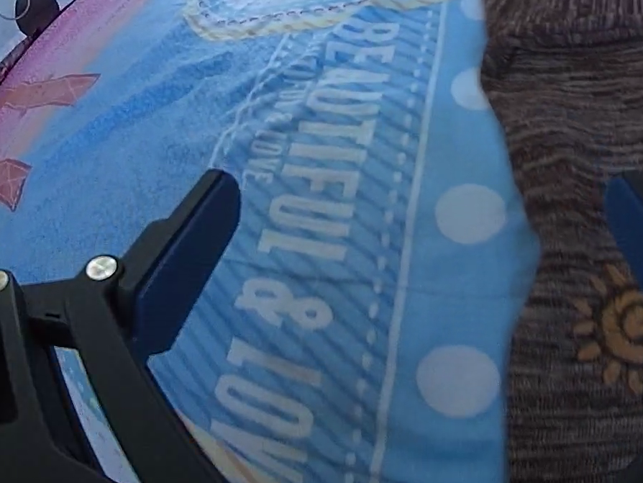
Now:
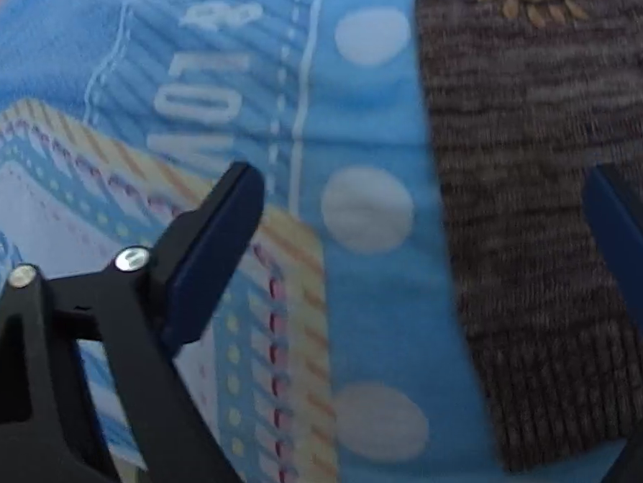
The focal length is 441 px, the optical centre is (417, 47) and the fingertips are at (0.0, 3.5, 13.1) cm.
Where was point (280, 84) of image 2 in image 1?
[357, 419]
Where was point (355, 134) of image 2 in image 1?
out of view
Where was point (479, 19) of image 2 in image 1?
[576, 383]
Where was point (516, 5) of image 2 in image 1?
[617, 368]
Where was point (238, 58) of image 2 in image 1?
[307, 372]
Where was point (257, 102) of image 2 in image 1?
[331, 428]
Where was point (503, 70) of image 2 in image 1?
[590, 440]
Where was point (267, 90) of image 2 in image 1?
[341, 418]
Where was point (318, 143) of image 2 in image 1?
out of view
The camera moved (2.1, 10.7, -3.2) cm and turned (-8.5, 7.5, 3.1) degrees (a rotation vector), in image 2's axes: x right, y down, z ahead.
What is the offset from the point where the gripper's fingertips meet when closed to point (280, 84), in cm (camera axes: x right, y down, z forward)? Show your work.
In image 1: (357, 419)
Lens distortion: too large to triangulate
Estimated depth ~ 17.0 cm
Right of the camera ~ -5.5 cm
Down from the camera ~ 1.5 cm
From the fingertips = (right, down, depth) - fingertips = (-5.5, 1.5, 17.0) - (0.0, 3.5, 13.1) = (-5.5, -2.0, 3.9) cm
Between the fingers? no
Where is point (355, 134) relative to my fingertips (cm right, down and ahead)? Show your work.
In image 1: out of view, so can't triangulate
Estimated depth ~ 15.3 cm
Right of the camera = (x - centre x) * depth / focal length = (355 - 417) * 15.3 / 441 = -2.2 cm
Down from the camera = (y - centre y) * depth / focal length = (134 - 47) * 15.3 / 441 = 3.0 cm
From the fingertips = (right, down, depth) - fingertips = (-2.2, 3.0, 15.3) - (0.0, 3.5, 13.1) = (-2.2, -0.5, 2.2) cm
Between the fingers? no
